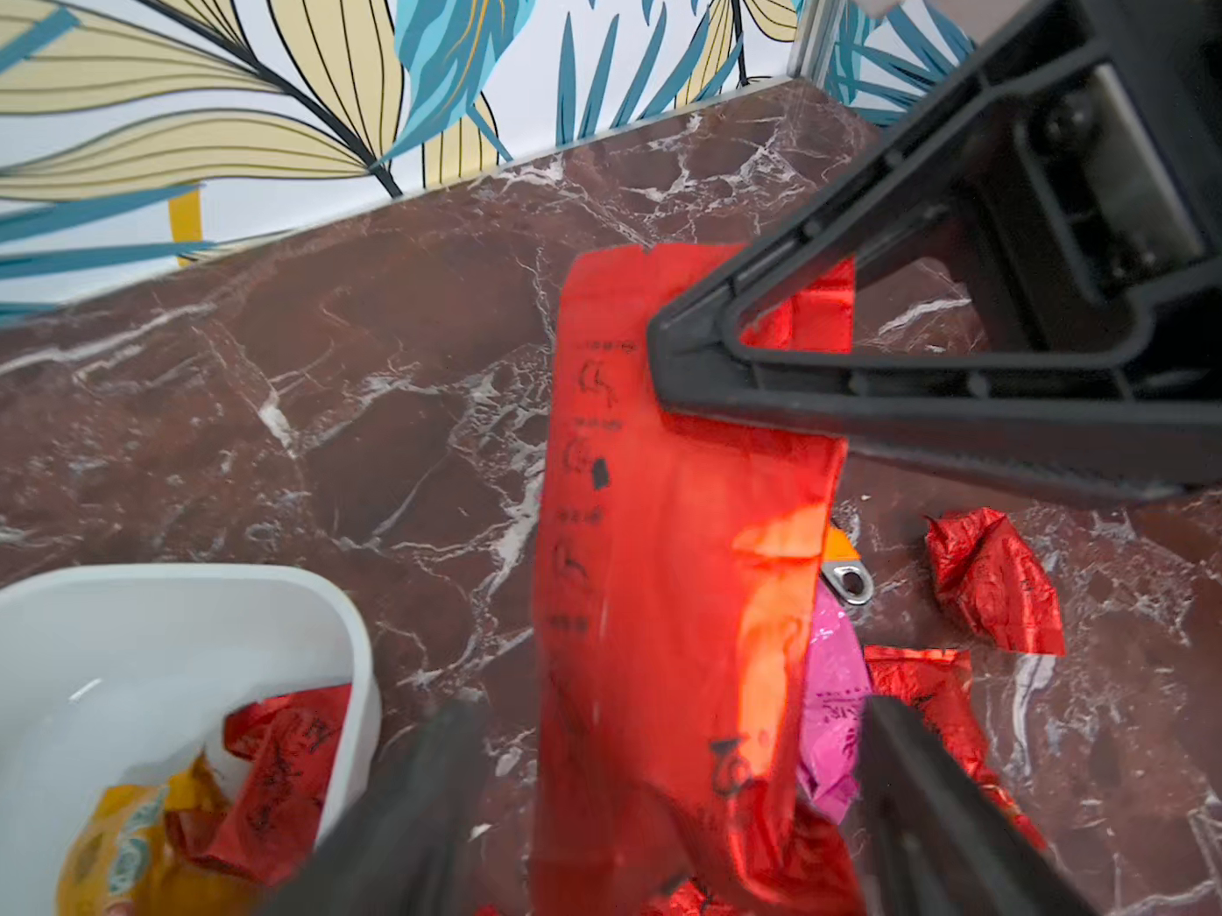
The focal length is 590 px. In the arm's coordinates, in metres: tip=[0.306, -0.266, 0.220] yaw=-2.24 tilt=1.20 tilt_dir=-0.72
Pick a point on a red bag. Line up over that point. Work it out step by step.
Red bag: pixel (683, 509)
Spot straight below the gripper: (667, 721)
Offset right in the picture ≈ 0.000 m
Offset up in the picture ≈ 0.021 m
Picture right, in the arm's axes = (cos(yaw), sin(yaw)) = (cos(-2.24), sin(-2.24)) = (-0.620, -0.784)
Picture up, in the arm's axes = (-sin(yaw), cos(yaw)) = (0.784, -0.620)
Move = offset right × picture right + offset up × picture up = 0.000 × (-0.620, -0.784) + 0.021 × (0.784, -0.620) = (0.016, -0.013) m
Target = tip + move = (0.306, -0.266) + (0.016, -0.013) = (0.322, -0.279) m
Distance to move = √(0.016² + (-0.013)²) = 0.021 m
Lined up before the move (within 0.02 m)? 0.021 ≥ 0.02, so no
